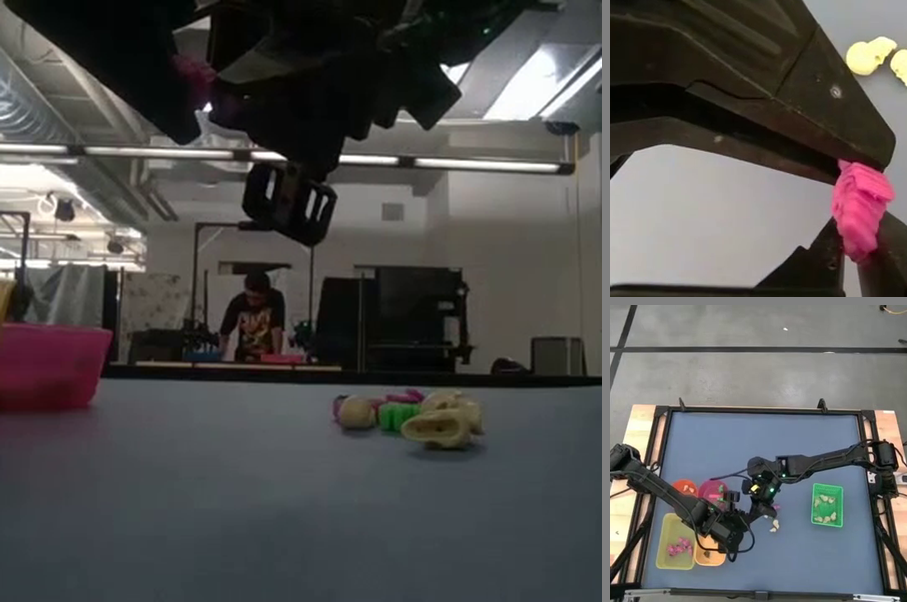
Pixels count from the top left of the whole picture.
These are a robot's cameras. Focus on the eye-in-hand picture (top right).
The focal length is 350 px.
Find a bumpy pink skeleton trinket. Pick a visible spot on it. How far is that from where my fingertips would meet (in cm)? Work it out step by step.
Where the fingertips would meet: pixel (837, 218), depth ≈ 11.0 cm
Bumpy pink skeleton trinket: pixel (857, 207), depth ≈ 9.1 cm
Ahead = object depth - fingertip depth = 9.1 - 11.0 = -1.9 cm
Right of the fingertips ≈ 0.4 cm
Down from the fingertips ≈ -0.6 cm
Total distance = sqrt(ahead^2 + right^2 + down^2) = sqrt((-1.9)^2 + 0.4^2 + (-0.6)^2) = 2.0 cm
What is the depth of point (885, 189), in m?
0.094
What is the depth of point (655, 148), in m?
0.296
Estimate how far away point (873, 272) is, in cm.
7.6
